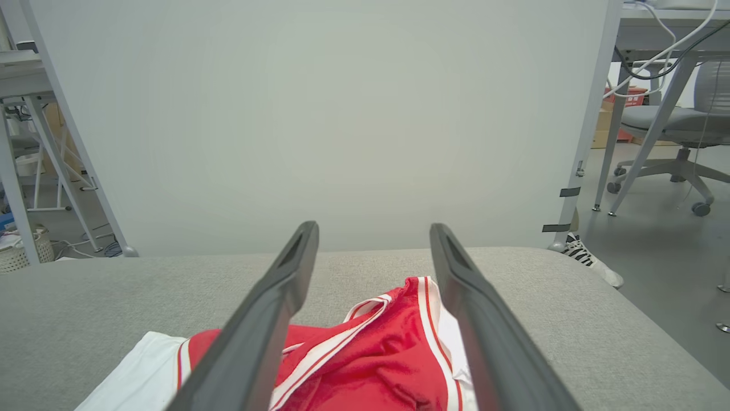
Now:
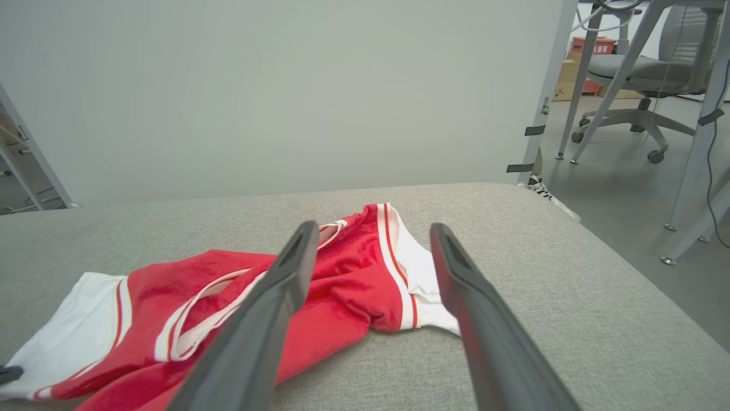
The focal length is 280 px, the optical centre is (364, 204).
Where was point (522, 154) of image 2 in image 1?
[557, 214]
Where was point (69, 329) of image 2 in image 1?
[134, 390]
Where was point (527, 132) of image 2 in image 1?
[562, 194]
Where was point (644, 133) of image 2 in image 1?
[685, 184]
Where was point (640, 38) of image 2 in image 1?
[674, 91]
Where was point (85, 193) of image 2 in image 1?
[139, 238]
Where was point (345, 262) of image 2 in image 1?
[389, 338]
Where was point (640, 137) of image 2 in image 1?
[682, 189]
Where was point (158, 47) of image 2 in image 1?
[219, 116]
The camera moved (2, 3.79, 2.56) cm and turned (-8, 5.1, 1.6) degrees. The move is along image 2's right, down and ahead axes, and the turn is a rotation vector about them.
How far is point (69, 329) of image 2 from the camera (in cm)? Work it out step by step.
In image 1: (134, 390)
Lens distortion: too large to triangulate
Depth by eye ≈ 22.6 cm
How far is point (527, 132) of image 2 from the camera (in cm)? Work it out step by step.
In image 1: (562, 194)
Lens distortion: small
Corrected for the turn = (562, 194) rotated by (8, -5.1, -1.6) degrees = (529, 151)
Shift in y = 151 − 132 = 19 px
Pixels from centre = 151 − 204 = -53 px
Depth = (focal length × move down − pixels from centre × move ahead) ÷ shift = (280 × 3.79 − (-53) × 2.56) ÷ 19 = (1061.2 − (-135.68)) ÷ 19 = 1196.88 ÷ 19 = 63.0 cm
